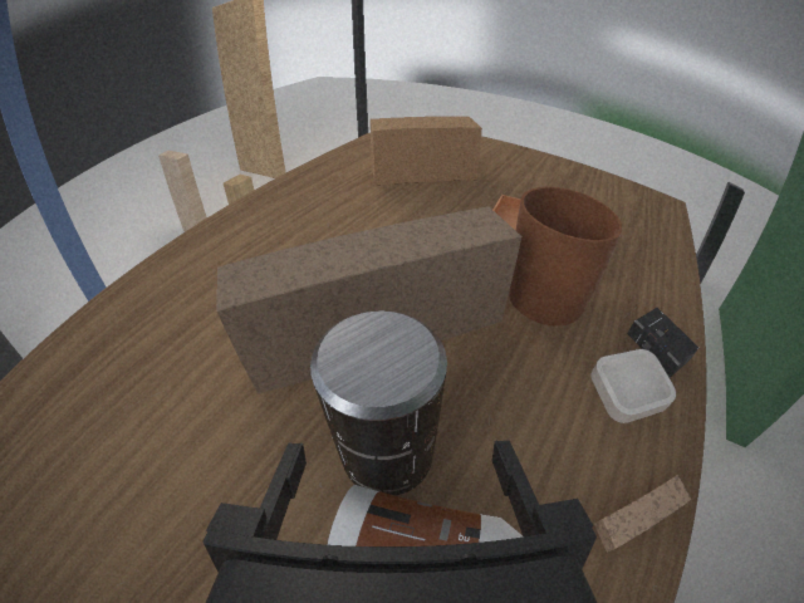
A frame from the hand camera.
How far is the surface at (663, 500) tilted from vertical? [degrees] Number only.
90
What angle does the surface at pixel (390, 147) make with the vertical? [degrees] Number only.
0
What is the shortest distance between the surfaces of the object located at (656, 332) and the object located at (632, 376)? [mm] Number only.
8
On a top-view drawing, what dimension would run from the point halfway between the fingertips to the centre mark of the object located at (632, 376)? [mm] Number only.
233
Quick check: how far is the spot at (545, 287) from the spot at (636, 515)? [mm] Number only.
209
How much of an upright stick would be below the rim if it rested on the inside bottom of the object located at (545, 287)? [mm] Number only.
102
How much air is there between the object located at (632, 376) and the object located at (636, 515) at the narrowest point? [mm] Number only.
63
